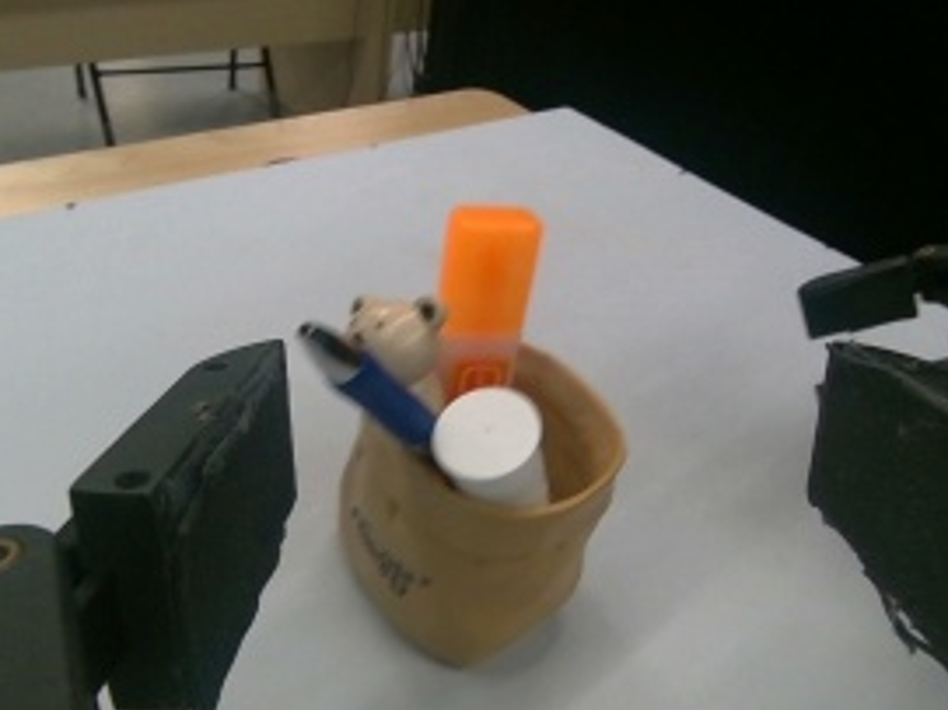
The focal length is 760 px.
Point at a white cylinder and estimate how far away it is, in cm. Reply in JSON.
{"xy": [487, 424], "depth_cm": 18.9}
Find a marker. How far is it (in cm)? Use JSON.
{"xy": [358, 379], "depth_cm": 16.7}
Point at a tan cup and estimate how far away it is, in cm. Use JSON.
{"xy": [467, 564], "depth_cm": 20.6}
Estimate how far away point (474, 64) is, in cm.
149.5
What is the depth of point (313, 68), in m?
1.897
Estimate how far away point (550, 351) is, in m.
0.376
